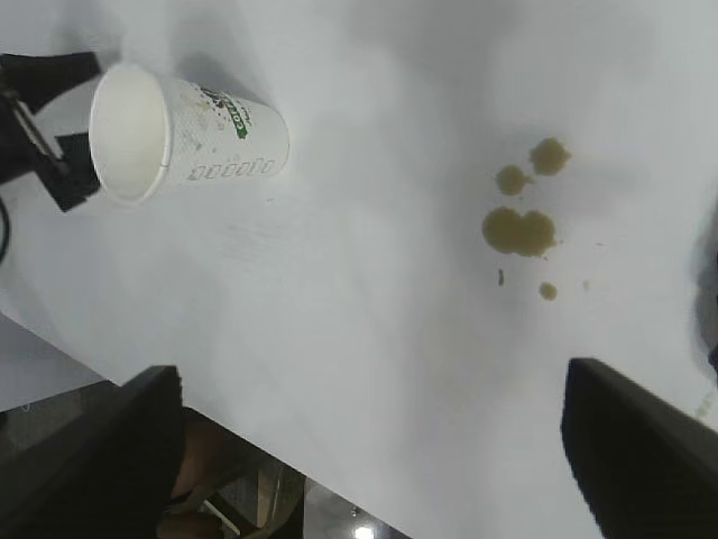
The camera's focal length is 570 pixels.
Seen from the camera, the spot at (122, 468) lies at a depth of 9.4 centimetres.
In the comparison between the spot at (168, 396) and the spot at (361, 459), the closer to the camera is the spot at (168, 396).
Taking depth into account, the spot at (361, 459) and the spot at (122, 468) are 33.1 centimetres apart.
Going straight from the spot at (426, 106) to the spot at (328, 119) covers 7.6 centimetres.
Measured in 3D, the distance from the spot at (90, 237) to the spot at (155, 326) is 12.4 centimetres.
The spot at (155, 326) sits 52.3 centimetres from the camera.
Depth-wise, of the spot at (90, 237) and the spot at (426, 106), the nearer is the spot at (426, 106).
